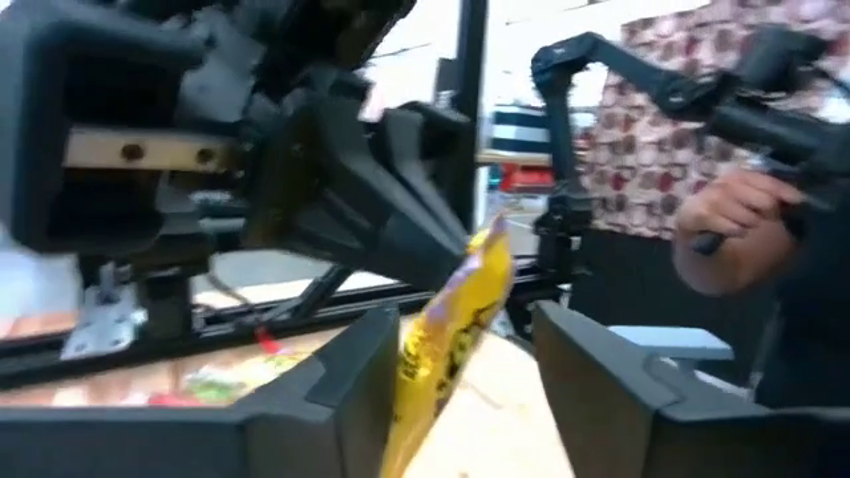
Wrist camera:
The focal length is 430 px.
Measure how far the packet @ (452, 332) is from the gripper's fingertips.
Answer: 0.8 centimetres
